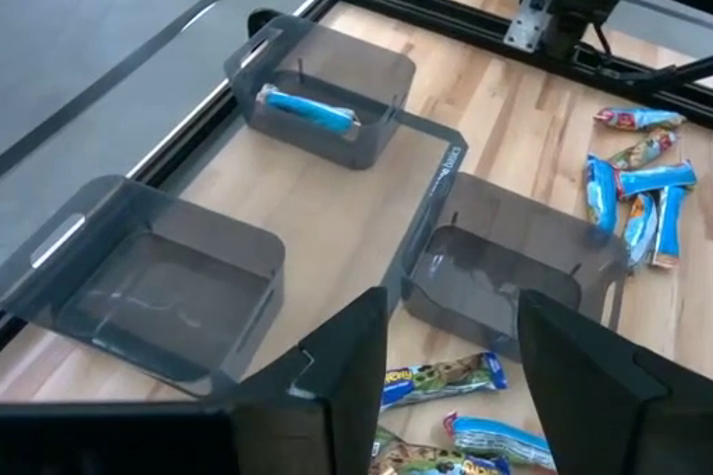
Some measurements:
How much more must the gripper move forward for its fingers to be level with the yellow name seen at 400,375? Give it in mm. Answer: 234 millimetres from the fingertips.
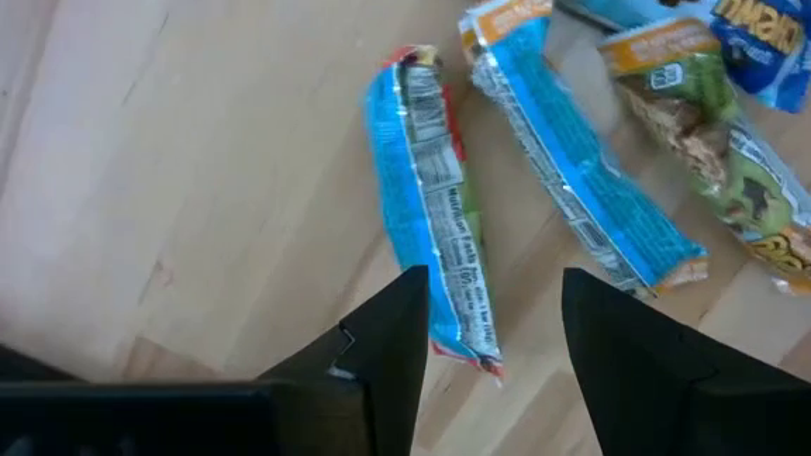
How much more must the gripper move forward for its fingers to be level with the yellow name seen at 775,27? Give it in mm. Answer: 57 millimetres from the fingertips.
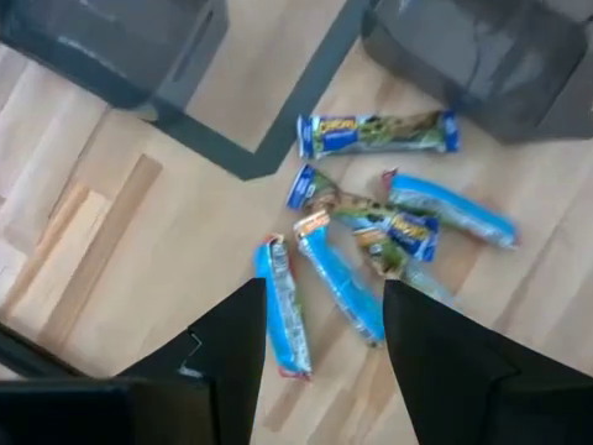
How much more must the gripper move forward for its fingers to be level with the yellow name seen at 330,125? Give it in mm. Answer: 248 millimetres from the fingertips.
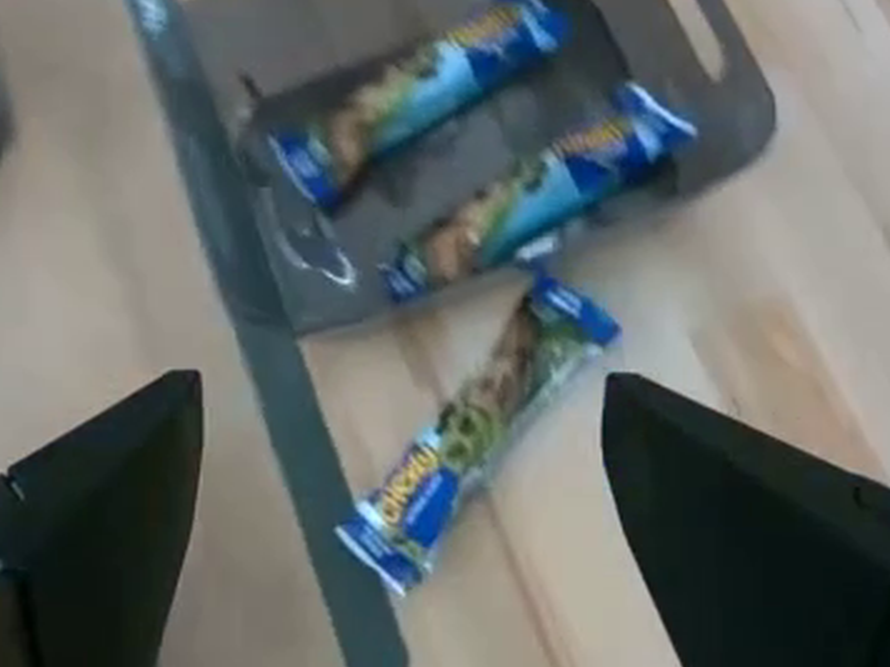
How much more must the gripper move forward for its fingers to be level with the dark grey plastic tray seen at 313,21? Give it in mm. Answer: 277 millimetres from the fingertips.
